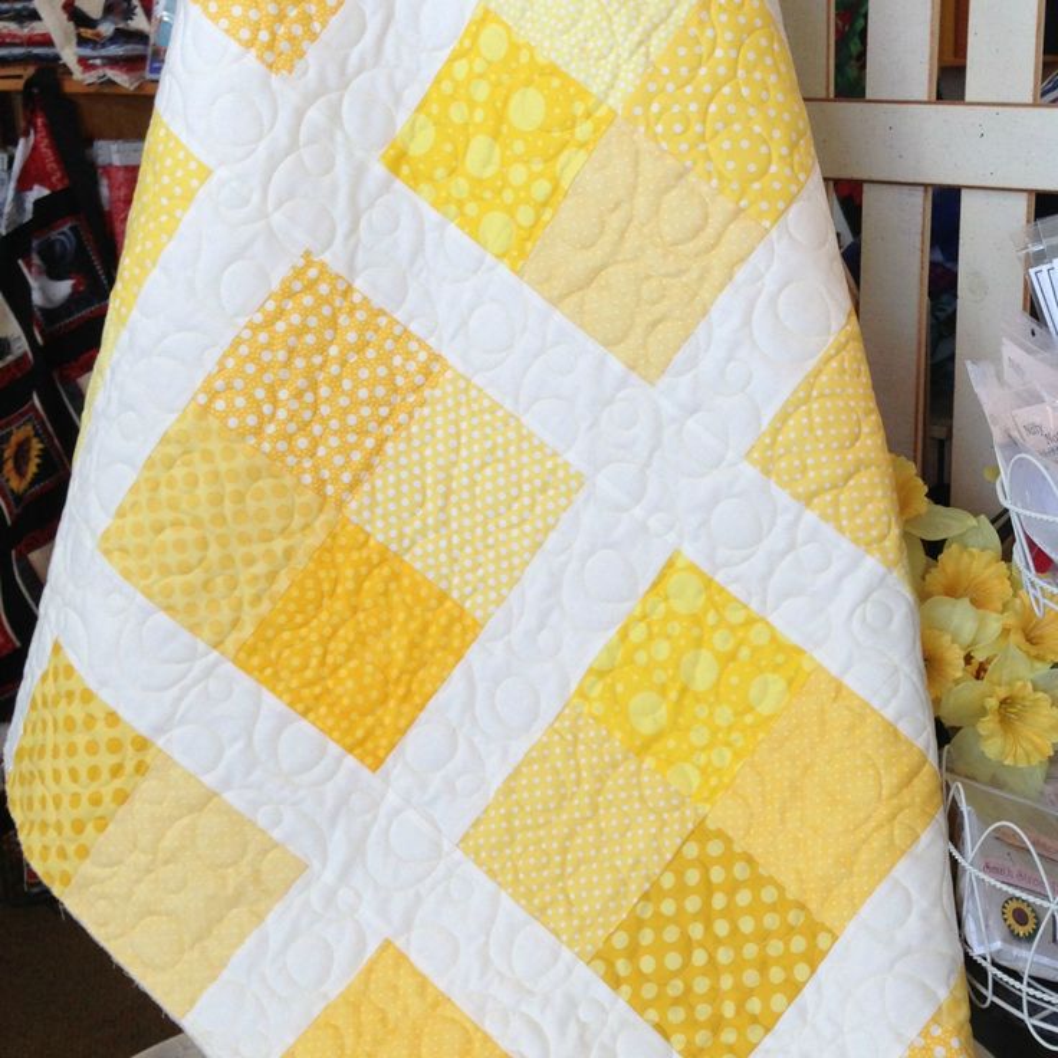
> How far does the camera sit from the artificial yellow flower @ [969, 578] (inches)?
approximately 48.2 inches
